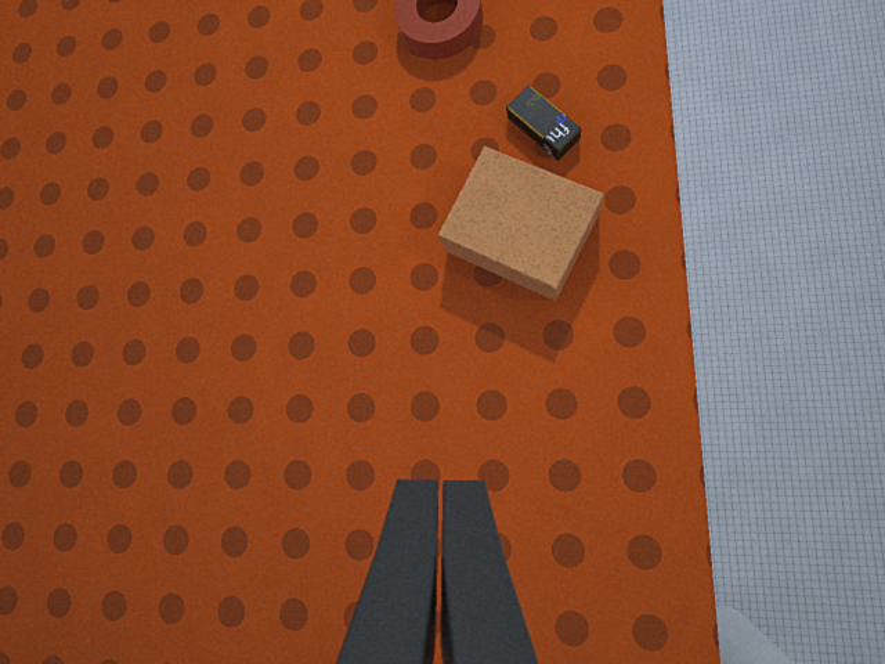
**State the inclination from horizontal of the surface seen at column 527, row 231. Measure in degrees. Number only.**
0

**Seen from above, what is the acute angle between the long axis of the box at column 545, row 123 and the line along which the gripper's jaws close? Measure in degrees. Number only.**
45

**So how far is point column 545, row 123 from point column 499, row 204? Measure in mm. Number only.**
74

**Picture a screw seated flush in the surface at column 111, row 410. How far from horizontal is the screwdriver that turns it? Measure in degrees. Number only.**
90

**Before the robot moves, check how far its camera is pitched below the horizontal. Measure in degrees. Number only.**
76

